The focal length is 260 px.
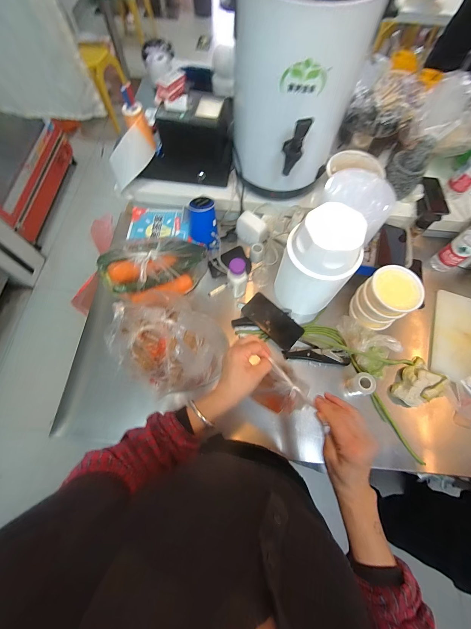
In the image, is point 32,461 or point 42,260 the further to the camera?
point 42,260

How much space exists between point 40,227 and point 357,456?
2.269 m

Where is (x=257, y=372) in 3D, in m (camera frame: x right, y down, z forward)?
(0.036, 0.095, 0.418)

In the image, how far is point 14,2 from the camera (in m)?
0.573

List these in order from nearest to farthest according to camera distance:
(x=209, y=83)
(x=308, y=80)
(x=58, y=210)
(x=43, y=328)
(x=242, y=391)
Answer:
(x=242, y=391)
(x=308, y=80)
(x=209, y=83)
(x=43, y=328)
(x=58, y=210)

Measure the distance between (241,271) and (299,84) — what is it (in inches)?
15.19

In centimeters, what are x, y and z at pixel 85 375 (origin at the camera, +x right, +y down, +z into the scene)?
(-73.7, 30.2, 126.6)

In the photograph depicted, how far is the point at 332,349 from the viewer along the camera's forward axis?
2.241 feet

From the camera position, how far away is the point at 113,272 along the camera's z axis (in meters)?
0.673

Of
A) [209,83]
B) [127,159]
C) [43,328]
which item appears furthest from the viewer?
[43,328]

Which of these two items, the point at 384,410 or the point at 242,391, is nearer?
the point at 242,391

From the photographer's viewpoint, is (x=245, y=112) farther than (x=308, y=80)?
Yes

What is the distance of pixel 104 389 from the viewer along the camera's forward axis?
132.1cm

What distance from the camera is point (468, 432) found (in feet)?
2.140

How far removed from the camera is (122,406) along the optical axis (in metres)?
1.369

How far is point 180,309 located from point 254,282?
0.960 ft

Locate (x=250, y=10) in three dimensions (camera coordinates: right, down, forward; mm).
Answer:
(26, -546, 463)

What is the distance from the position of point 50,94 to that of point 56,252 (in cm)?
125.5

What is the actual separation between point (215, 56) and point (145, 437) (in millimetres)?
1018

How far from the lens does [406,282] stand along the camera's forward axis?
23.47 inches

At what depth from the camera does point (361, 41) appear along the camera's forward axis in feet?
1.600

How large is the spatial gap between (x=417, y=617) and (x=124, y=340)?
0.605 m

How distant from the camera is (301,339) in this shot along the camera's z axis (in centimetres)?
69.8
